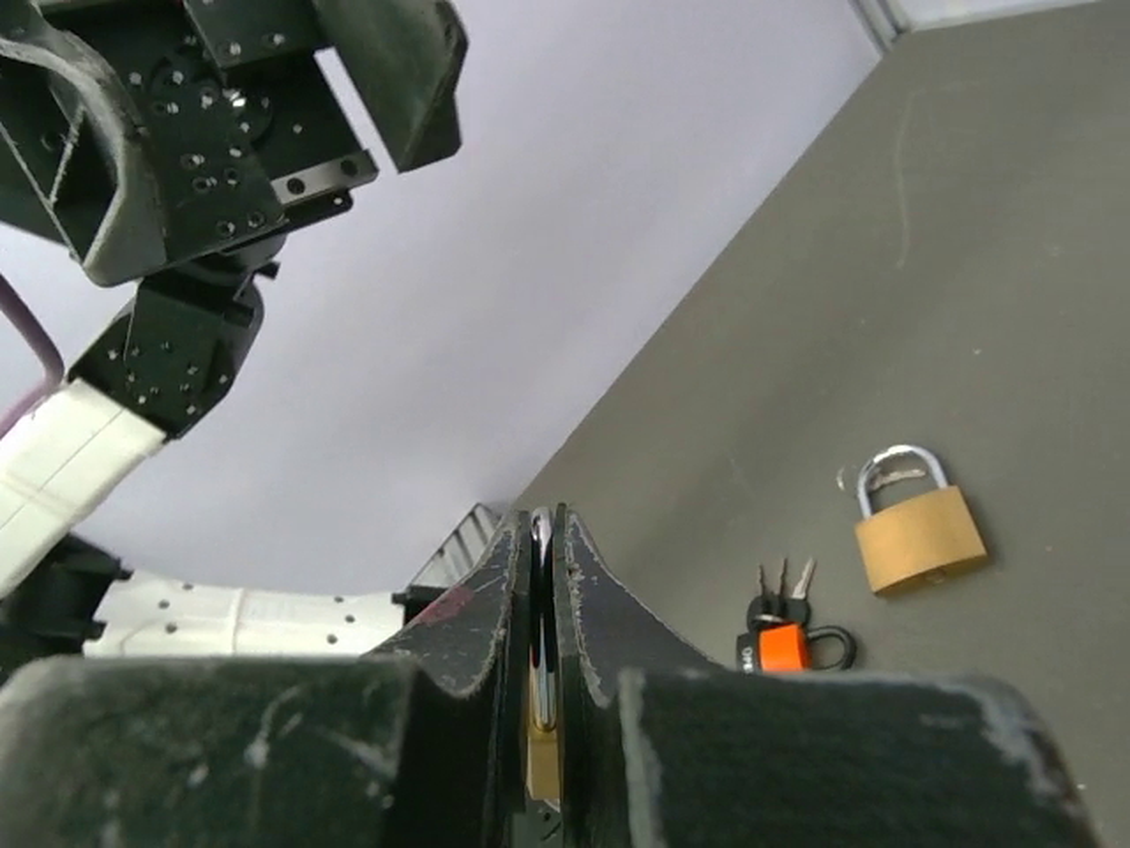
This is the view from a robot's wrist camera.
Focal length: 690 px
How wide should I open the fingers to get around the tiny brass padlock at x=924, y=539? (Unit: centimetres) ~6.3 cm.
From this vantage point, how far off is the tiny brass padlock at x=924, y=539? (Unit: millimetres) ~402 mm.
